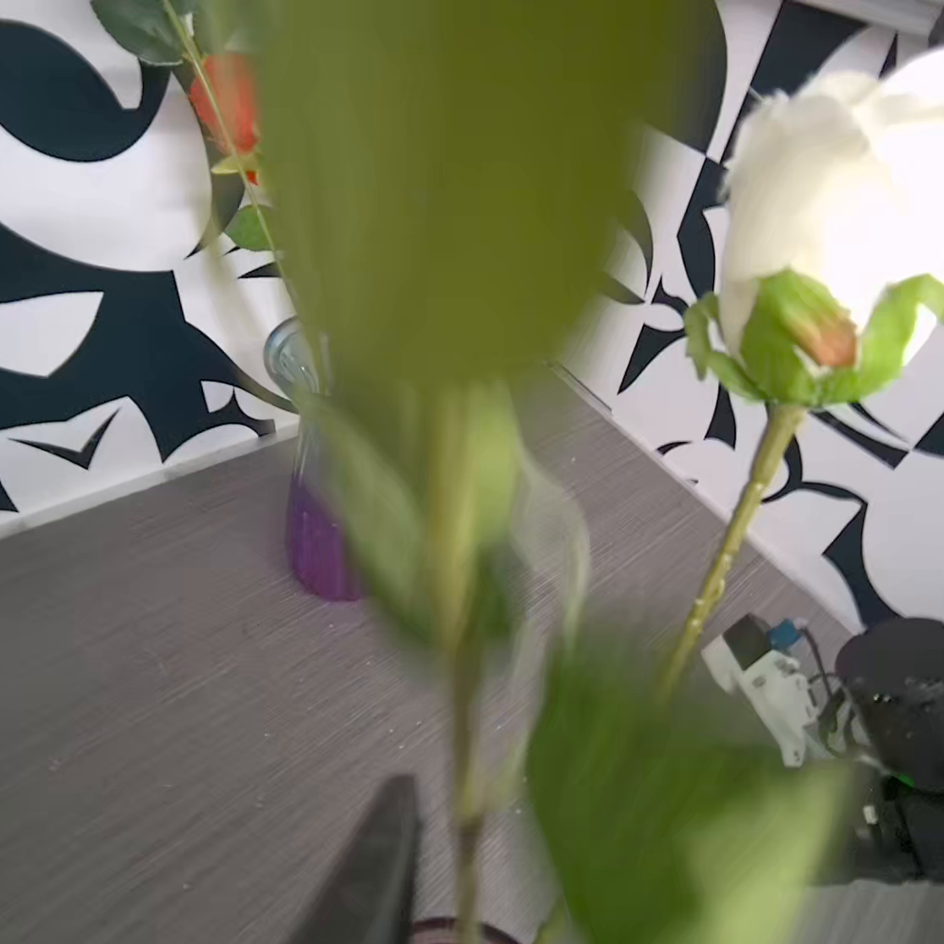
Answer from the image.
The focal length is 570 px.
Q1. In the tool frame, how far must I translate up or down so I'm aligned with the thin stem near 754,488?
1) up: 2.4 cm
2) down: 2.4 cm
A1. 1

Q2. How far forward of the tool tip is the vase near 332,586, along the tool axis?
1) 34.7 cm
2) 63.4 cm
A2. 1

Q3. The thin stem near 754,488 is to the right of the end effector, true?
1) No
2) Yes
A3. 2

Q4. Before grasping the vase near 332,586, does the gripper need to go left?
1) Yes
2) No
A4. 1

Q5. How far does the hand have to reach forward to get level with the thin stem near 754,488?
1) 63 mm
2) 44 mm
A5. 1

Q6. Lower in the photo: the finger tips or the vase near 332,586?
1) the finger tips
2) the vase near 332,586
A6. 1

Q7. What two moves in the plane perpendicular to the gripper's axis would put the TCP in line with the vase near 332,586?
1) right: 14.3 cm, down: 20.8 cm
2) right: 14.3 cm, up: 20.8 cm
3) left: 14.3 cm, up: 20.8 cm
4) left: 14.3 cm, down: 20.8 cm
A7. 4

